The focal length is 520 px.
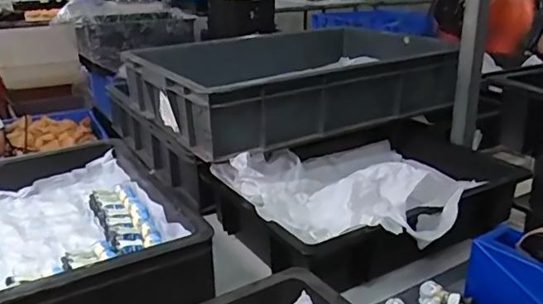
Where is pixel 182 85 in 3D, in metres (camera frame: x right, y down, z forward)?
(-0.140, -0.105, 0.809)

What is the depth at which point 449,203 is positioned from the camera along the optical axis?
718 mm

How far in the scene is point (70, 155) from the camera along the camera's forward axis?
0.88 metres

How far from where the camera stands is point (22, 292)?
509 mm

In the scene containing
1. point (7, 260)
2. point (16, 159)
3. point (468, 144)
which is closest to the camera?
point (7, 260)

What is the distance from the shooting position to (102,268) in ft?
1.80

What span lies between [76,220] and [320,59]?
69.7cm

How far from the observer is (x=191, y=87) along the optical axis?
78.5 cm

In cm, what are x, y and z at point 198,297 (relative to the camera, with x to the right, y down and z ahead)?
(-8.9, 17.7, 62.7)

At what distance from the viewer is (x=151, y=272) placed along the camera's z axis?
58.6cm

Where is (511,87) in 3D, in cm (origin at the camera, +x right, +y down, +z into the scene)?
(29.5, -7.9, 63.4)

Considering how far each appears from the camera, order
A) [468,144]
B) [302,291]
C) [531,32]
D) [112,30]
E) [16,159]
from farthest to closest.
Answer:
[112,30], [531,32], [468,144], [16,159], [302,291]

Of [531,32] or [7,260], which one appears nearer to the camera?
[7,260]

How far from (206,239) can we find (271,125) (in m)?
0.27

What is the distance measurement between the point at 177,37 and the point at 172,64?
1311 mm

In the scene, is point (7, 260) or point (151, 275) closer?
point (151, 275)

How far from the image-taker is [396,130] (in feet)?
3.34

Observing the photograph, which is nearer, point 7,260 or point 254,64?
point 7,260

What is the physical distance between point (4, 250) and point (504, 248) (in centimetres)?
63.3

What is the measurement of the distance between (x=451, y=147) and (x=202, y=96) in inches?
18.74

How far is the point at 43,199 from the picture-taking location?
2.753ft

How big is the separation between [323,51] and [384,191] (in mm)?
562

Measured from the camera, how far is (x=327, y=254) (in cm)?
68.8
